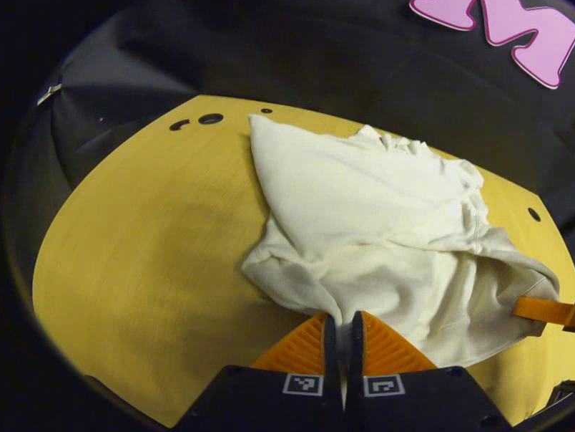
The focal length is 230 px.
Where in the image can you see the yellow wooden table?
[140, 253]

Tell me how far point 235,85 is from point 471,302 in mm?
610

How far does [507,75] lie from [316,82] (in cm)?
38.4

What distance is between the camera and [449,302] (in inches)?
6.01

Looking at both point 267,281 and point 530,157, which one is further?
point 530,157

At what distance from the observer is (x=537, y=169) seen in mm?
303

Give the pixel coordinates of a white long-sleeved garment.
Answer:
[376,217]

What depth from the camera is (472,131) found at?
1.142 feet

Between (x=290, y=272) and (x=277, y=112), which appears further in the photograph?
(x=277, y=112)

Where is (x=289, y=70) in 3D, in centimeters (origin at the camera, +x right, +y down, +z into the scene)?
(-1.9, -33.0, 37.9)

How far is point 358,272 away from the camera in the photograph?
17.7 cm

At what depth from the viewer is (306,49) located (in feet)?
1.06

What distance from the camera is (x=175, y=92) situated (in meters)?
0.48

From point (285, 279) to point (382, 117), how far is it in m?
0.43

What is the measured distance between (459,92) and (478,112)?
0.223 feet

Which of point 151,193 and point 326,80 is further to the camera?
point 326,80

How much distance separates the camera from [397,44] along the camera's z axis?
25.2 cm

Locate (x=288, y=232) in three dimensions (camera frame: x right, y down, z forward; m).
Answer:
(0.001, 0.016, 0.201)

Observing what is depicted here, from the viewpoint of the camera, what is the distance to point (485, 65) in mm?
199
